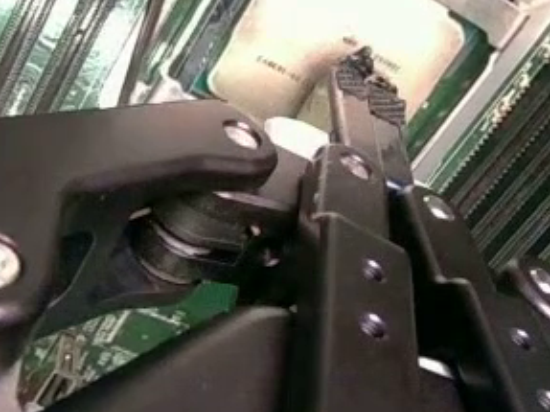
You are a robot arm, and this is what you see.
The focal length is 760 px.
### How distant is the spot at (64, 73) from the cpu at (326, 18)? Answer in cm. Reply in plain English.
I get 5.6 centimetres.

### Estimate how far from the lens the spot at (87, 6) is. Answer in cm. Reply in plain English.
15.0 centimetres.

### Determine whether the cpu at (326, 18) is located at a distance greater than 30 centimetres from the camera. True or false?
false

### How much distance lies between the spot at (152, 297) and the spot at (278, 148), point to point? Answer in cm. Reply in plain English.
The distance is about 3.4 centimetres.

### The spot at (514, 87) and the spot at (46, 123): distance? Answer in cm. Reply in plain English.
Estimated: 11.2 centimetres.

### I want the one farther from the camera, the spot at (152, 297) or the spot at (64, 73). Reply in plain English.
The spot at (64, 73) sits farther back.

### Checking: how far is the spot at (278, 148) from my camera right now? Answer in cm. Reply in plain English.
I'd estimate 12.8 centimetres.

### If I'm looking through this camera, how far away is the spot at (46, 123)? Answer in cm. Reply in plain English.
Looks like 9.3 centimetres.

